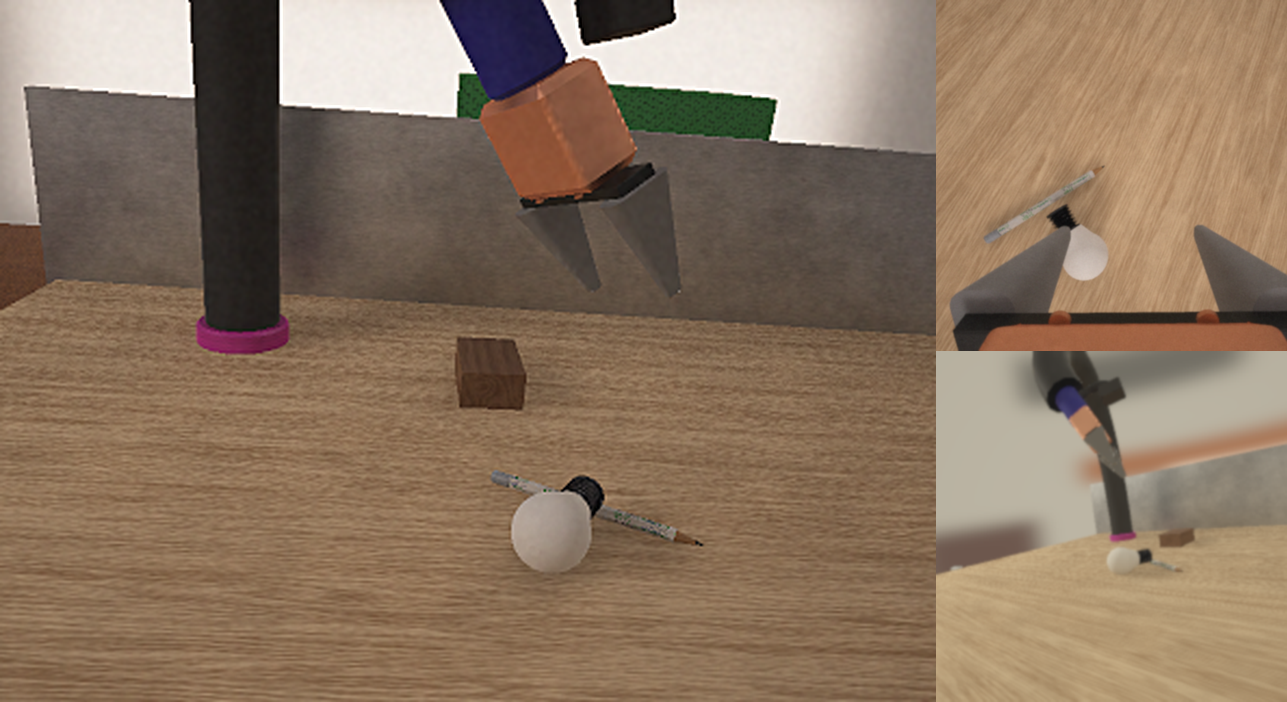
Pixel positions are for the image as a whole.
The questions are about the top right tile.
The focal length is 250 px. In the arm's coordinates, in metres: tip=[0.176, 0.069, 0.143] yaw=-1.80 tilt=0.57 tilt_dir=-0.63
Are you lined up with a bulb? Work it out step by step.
Bulb: pixel (1081, 246)
Where the gripper would land: (1096, 233)
Gap right in the picture ≈ -0.018 m
Gap up in the picture ≈ -0.012 m
Picture right, in the arm's axes = (cos(yaw), sin(yaw)) = (cos(-1.80), sin(-1.80)) = (-0.227, -0.974)
Picture up, in the arm's axes = (-sin(yaw), cos(yaw)) = (0.974, -0.227)
Move = gap right × picture right + gap up × picture up = -0.018 × (-0.227, -0.974) + (-0.012) × (0.974, -0.227) = (-0.008, 0.020) m
Target = tip + move = (0.176, 0.069) + (-0.008, 0.020) = (0.168, 0.089) m
Length of the move = √((-0.008)² + 0.020²) = 0.022 m
Lined up (within 0.02 m)? 0.022 ≥ 0.02, so no
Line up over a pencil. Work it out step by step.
Pencil: pixel (1041, 205)
Where the gripper would land: (1096, 233)
Gap right in the picture ≈ -0.061 m
Gap up in the picture ≈ 0.030 m
Picture right, in the arm's axes = (cos(yaw), sin(yaw)) = (cos(-1.80), sin(-1.80)) = (-0.227, -0.974)
Picture up, in the arm's axes = (-sin(yaw), cos(yaw)) = (0.974, -0.227)
Move = gap right × picture right + gap up × picture up = -0.061 × (-0.227, -0.974) + 0.030 × (0.974, -0.227) = (0.043, 0.053) m
Target = tip + move = (0.176, 0.069) + (0.043, 0.053) = (0.219, 0.122) m
Length of the move = √(0.043² + 0.053²) = 0.068 m
Lined up before moving (within 0.02 m)? 0.068 ≥ 0.02, so no
